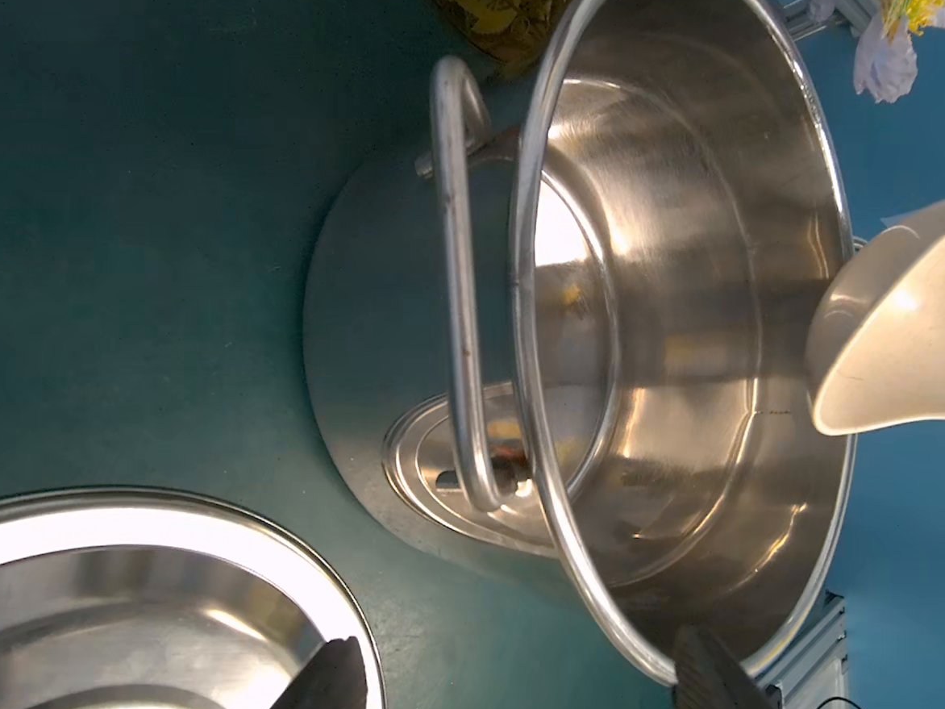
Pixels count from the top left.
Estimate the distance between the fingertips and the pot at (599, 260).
317 mm, roughly.
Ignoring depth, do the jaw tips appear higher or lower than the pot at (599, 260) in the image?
The jaw tips are lower in the image.
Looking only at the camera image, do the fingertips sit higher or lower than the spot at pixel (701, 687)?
The fingertips are higher in the camera image.
